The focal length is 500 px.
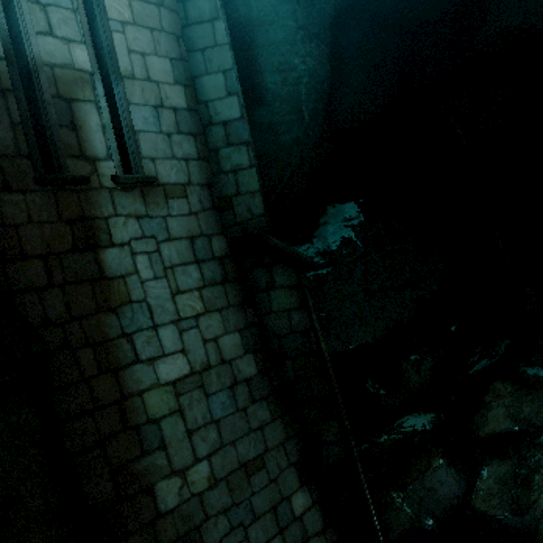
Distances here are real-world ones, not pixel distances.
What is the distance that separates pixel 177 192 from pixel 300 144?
105 inches

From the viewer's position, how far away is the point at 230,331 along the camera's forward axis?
6507mm

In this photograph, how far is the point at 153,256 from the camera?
599 cm

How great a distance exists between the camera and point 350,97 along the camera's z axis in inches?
365

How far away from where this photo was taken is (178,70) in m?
6.80

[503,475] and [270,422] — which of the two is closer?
[270,422]

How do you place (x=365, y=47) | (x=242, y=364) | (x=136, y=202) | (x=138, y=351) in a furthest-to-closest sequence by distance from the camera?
(x=365, y=47)
(x=242, y=364)
(x=136, y=202)
(x=138, y=351)

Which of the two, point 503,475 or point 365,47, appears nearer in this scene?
point 365,47

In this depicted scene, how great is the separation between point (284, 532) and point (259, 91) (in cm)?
647

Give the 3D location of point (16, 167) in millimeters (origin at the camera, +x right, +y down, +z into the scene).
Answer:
(-2558, -1020, 4975)

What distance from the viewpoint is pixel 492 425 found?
11.8 metres

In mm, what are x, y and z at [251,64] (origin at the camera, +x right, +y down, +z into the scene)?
(-333, -3147, 8080)

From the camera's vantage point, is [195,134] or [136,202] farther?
[195,134]

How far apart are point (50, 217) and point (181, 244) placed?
168cm

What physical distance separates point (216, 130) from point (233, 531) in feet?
16.9

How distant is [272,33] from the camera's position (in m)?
8.08

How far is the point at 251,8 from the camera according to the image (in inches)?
315

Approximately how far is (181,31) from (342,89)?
3.26m

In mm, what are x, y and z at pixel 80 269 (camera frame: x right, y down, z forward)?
(-2056, -12, 5259)

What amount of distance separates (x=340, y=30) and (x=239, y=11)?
6.59ft

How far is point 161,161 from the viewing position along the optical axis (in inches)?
249

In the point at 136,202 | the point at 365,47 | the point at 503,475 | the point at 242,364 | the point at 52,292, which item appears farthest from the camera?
the point at 503,475

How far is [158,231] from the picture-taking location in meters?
6.11
